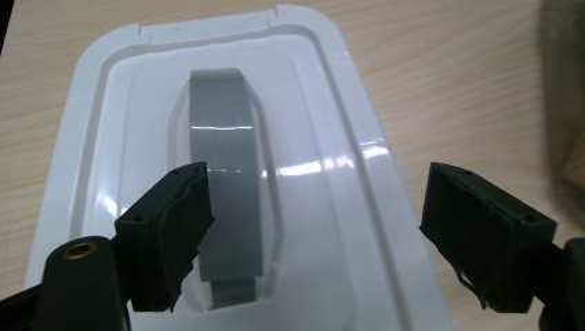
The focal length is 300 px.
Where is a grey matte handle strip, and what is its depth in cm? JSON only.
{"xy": [228, 186], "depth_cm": 10.3}
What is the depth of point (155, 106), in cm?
17.8
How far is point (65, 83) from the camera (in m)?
0.190
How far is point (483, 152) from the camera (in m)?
0.165
